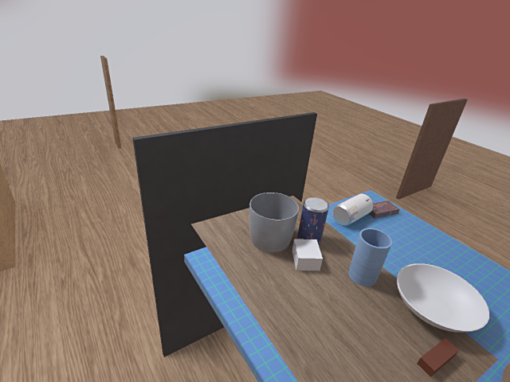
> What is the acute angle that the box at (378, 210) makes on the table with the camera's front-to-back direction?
66 deg
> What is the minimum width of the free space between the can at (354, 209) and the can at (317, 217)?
9.7 centimeters
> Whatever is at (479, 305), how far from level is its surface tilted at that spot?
60 deg
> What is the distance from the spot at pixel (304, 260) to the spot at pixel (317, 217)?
11.4 centimeters
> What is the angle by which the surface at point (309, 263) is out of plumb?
0 deg
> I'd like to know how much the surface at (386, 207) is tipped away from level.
1 deg
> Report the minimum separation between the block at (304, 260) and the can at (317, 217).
1.3 centimeters
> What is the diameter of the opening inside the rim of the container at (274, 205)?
12.3 centimeters
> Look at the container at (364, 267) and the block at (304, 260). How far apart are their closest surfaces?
7.0 centimeters
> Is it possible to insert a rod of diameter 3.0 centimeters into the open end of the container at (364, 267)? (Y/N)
Y
